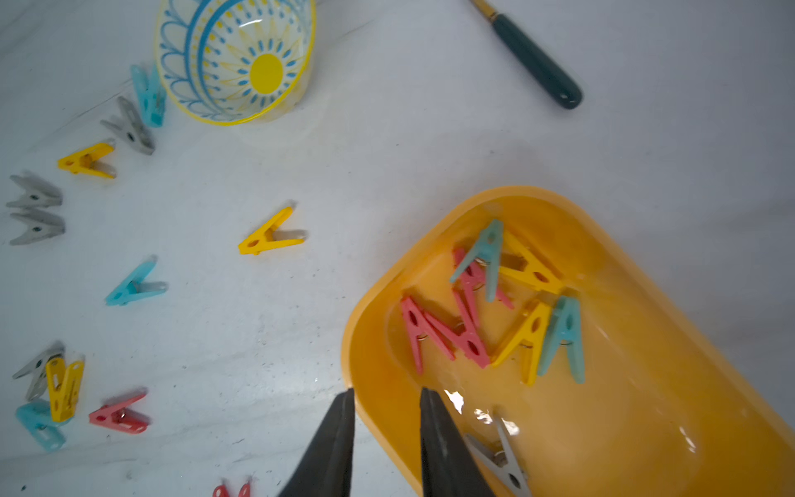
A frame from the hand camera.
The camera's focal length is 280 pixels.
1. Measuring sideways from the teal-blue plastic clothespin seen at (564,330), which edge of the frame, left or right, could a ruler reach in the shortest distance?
right
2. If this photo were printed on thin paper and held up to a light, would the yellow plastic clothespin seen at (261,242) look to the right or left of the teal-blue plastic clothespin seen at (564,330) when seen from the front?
left
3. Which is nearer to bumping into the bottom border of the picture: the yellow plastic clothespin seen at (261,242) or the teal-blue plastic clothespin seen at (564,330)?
the teal-blue plastic clothespin
